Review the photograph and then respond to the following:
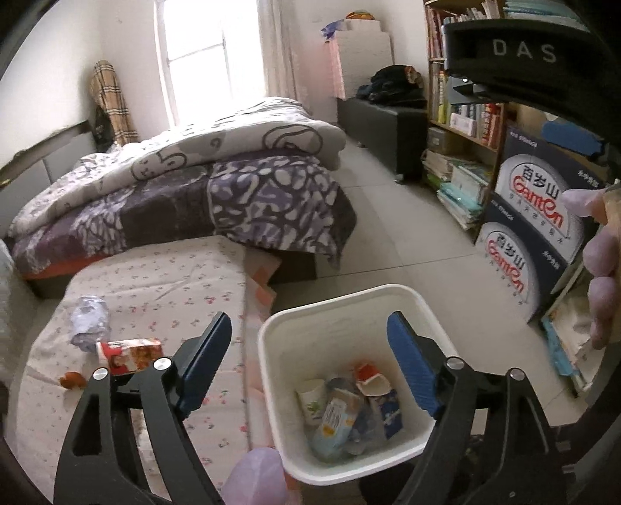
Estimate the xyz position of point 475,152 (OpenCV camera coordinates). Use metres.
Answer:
(0.786, -0.488, 0.864)

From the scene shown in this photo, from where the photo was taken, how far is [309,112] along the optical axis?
6.853 ft

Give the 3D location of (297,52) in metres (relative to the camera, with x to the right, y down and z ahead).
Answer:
(-0.122, -1.922, 1.677)

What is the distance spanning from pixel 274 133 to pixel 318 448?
67.5cm

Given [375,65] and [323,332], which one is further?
[375,65]

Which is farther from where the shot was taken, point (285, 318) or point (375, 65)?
point (375, 65)

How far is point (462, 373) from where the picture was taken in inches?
2.58

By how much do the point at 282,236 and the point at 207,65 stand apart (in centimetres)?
249.7

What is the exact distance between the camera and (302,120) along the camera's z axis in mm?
579

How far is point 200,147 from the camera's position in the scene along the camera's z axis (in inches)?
21.35

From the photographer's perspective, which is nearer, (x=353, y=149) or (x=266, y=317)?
(x=266, y=317)

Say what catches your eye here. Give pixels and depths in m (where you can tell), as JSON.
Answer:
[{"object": "small orange scrap", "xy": [72, 381]}, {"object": "white square trash bin", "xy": [271, 329], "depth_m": 0.300}, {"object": "floral-covered low table", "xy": [174, 272], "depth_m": 0.383}, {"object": "red snack box", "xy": [130, 354], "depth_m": 0.201}, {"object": "crumpled purple-white wrapper", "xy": [89, 318]}]

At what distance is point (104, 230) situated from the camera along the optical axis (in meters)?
0.476

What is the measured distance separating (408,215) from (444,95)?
576 mm

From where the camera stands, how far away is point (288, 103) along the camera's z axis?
1.324 m

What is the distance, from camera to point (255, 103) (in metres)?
1.424

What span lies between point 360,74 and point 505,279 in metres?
1.785

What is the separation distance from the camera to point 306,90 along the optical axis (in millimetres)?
1918
